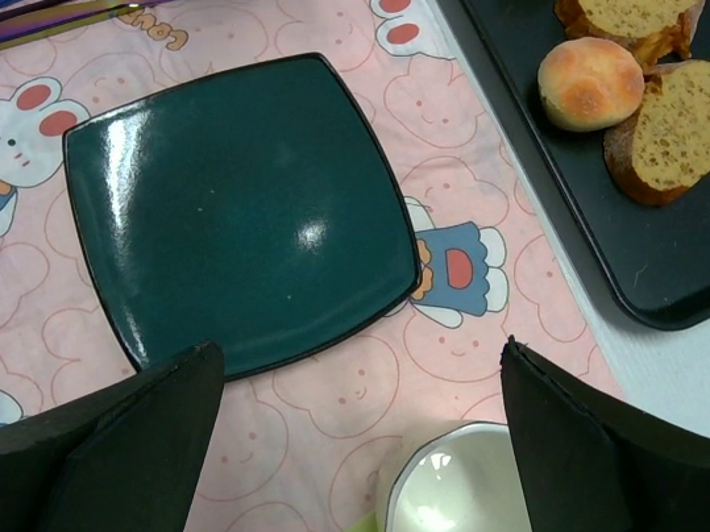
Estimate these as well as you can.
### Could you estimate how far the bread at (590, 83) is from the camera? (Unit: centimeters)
about 32 centimeters

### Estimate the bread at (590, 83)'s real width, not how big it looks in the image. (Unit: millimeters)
about 67 millimeters

